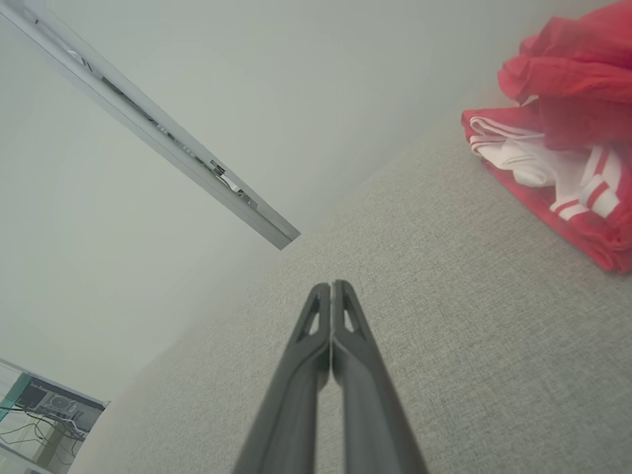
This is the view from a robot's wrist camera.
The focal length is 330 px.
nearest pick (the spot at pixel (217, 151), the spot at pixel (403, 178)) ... spot at pixel (403, 178)
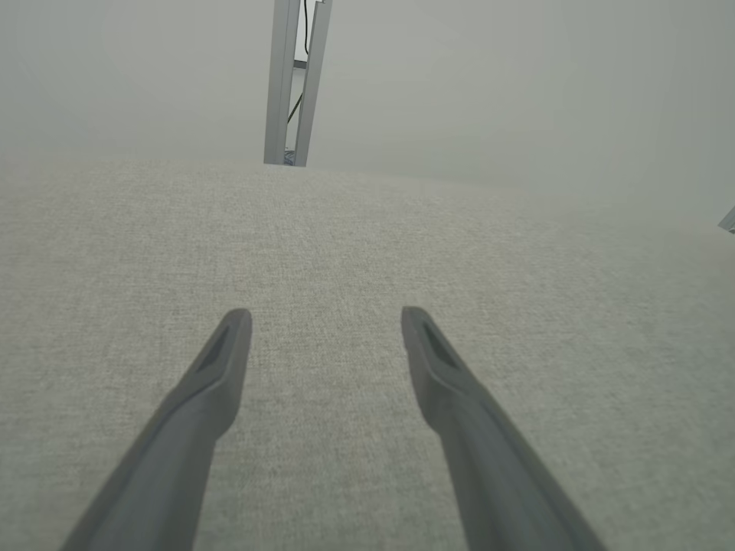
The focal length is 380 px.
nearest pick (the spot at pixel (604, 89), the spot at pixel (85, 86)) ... spot at pixel (85, 86)
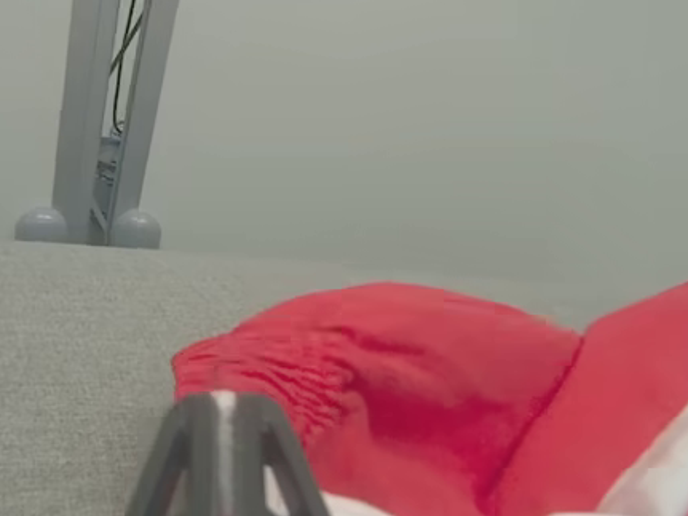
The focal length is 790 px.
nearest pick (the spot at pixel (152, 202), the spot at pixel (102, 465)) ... spot at pixel (102, 465)
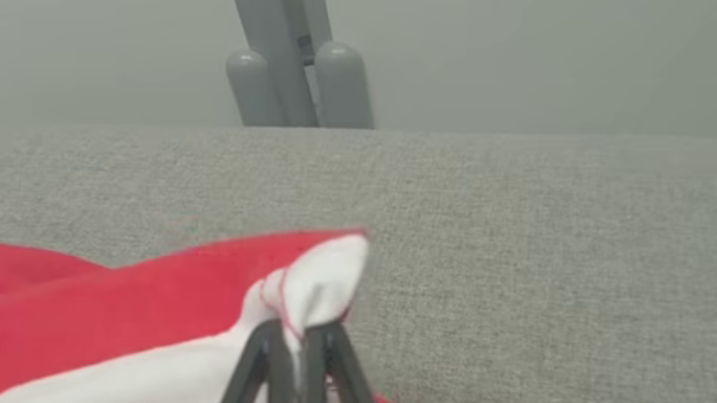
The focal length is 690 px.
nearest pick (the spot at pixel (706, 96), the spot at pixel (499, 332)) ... spot at pixel (499, 332)
